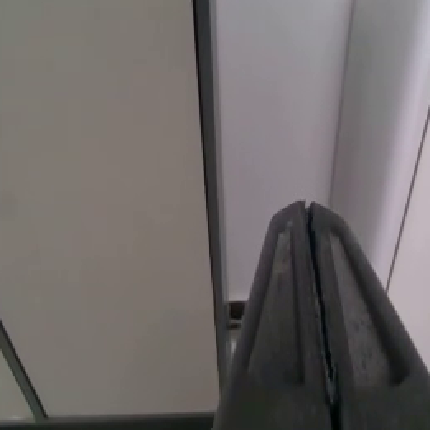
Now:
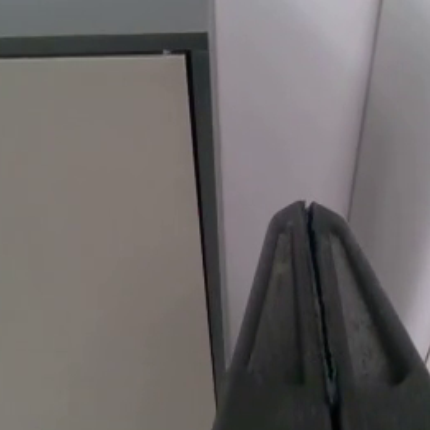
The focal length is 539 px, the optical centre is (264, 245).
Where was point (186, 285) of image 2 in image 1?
[186, 144]
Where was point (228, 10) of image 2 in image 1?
out of view
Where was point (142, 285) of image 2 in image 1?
[147, 143]
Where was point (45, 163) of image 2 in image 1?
[67, 13]
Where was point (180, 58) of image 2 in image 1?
out of view
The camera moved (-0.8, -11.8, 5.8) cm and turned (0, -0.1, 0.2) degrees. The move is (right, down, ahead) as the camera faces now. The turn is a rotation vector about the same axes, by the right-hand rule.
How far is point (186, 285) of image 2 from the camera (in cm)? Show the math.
Match in image 1: (186, 144)
Lens distortion: small
Corrected for the turn = (186, 144) rotated by (0, 0.1, -0.2) degrees = (187, 144)
Disparity in y = 144 − 285 = -141 px
Pixels from centre = 144 − 245 = -101 px
Depth = (focal length × move down − pixels from centre × move ahead) ÷ disparity = (539 × (-11.8) − (-101) × 5.8) ÷ (-141) = (-6360.2 − (-585.8)) ÷ (-141) = -5774.4 ÷ (-141) = 41.0 cm
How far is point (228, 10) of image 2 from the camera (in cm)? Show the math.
Match in image 1: out of view, so can't triangulate
Depth by eye ≈ 53.3 cm
